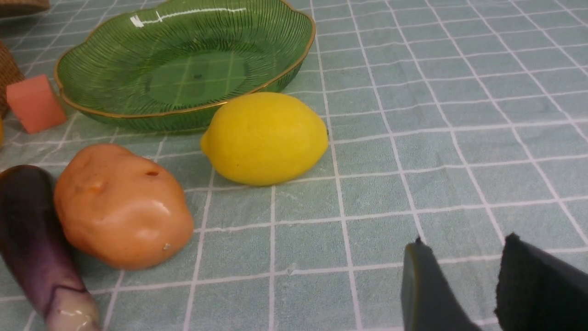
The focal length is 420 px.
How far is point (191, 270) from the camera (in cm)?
26.3
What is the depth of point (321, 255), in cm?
26.2
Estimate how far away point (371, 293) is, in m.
0.239
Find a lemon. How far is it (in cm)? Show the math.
Position in the image: (266, 137)
Edges: (216, 171), (309, 107)
Span in pixels = sqrt((309 - 216)^2 + (171 - 107)^2) = 113 px
Real span ≈ 8.0 cm
Distance from the camera = focal length * real span / span in pixels = 420 * 8.0 / 113 = 29.7 cm
